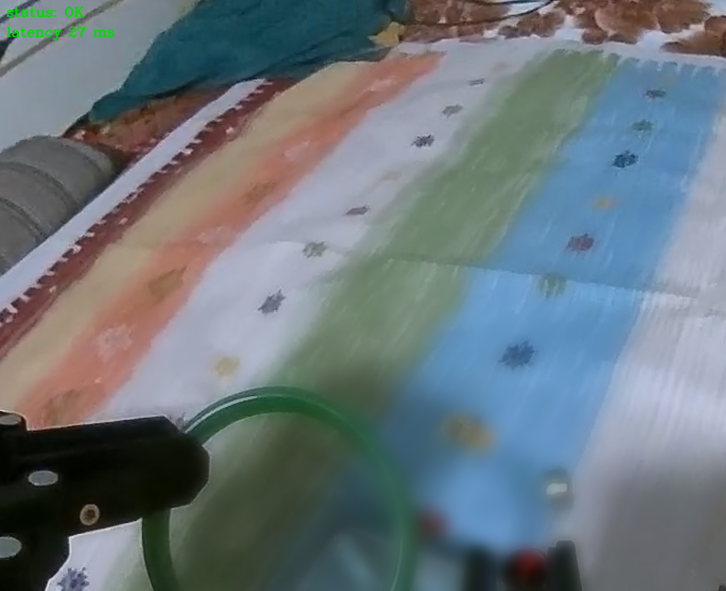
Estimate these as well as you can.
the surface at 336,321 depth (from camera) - 440 millimetres.
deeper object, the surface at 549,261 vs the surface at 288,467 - The surface at 549,261.
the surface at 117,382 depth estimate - 466 millimetres.
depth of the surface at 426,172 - 564 millimetres.
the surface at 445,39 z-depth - 835 millimetres.
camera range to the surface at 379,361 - 402 millimetres.
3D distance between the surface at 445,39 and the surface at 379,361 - 584 millimetres.
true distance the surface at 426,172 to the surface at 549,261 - 172 millimetres.
